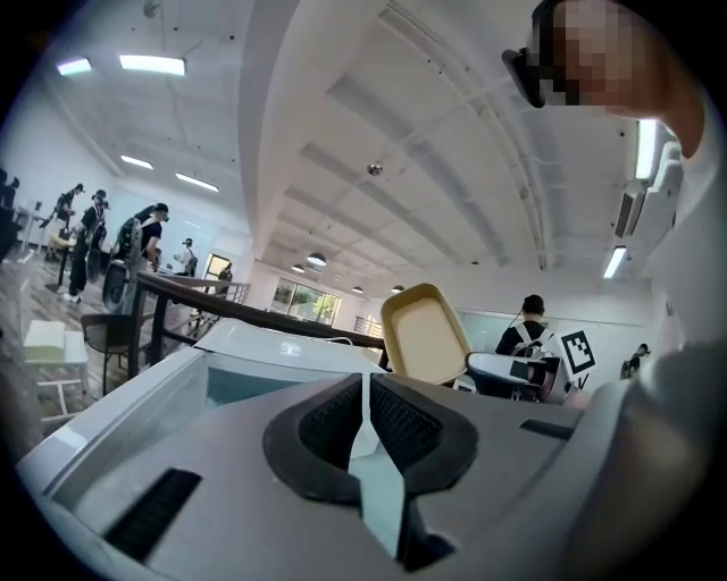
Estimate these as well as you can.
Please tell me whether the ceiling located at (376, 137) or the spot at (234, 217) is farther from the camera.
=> It would be the spot at (234, 217).
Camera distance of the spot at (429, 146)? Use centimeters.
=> About 201 centimeters.
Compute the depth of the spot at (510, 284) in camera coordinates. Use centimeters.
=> Looks like 416 centimeters.
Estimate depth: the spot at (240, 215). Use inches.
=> I'd say 179 inches.
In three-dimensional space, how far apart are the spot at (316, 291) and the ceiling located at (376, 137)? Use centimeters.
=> Around 599 centimeters, point to point.
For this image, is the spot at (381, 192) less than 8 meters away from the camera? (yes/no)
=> yes
